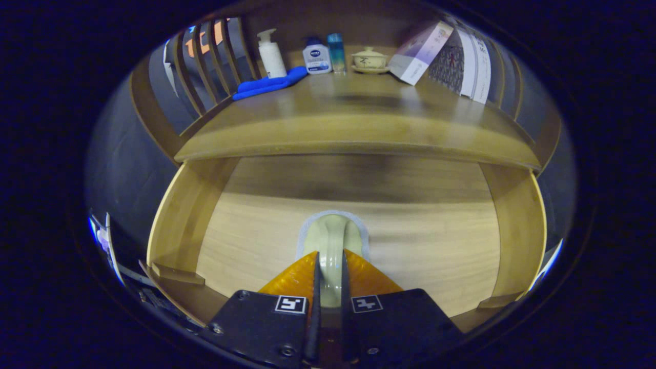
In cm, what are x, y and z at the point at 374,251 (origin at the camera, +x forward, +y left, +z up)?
(17.8, -5.0, -8.9)

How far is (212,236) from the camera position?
0.696ft

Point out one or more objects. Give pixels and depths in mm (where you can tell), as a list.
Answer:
- open drawer (515, 225)
- blue cloth (268, 84): 248 mm
- countertop (359, 128): 127 mm

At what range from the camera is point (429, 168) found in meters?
0.234

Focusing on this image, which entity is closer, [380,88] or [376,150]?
[376,150]

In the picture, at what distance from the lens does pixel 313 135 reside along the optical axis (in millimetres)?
128

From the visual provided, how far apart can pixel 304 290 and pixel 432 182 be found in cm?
23.4

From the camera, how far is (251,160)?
0.971 feet

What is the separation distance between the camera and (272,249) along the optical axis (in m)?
0.195

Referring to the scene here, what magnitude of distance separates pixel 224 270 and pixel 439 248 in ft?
1.007

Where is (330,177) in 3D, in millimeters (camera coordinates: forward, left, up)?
(250, 4, 16)

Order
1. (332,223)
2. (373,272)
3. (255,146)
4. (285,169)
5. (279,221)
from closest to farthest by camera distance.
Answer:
(373,272) < (255,146) < (332,223) < (279,221) < (285,169)

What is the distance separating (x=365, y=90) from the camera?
0.617 ft

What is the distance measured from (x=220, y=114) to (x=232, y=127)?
0.122 m

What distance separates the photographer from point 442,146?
0.103m

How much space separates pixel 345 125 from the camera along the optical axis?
0.430 feet

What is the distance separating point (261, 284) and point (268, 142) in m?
0.198

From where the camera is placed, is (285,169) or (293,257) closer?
(293,257)
